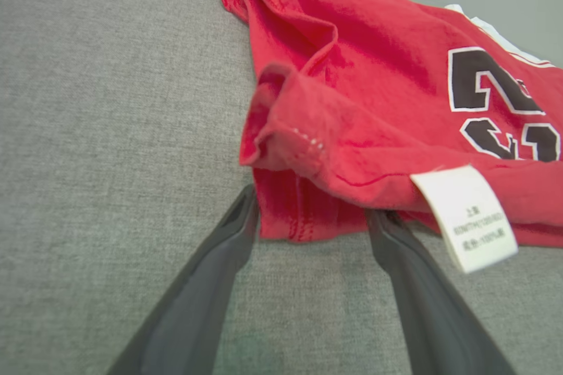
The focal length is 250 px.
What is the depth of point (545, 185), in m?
0.120
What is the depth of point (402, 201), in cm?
8.5
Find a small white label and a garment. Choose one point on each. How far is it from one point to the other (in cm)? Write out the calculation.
Small white label: pixel (476, 230), depth: about 7.2 cm
Garment: pixel (395, 97), depth: about 16.9 cm
Gap across the image: about 7.1 cm
Depth gap = 16.9 - 7.2 = 9.7 cm
Distance = sqrt(gap across the image^2 + depth gap^2) = sqrt(7.1^2 + 9.7^2) = 12.0 cm
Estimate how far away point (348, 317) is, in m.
0.104
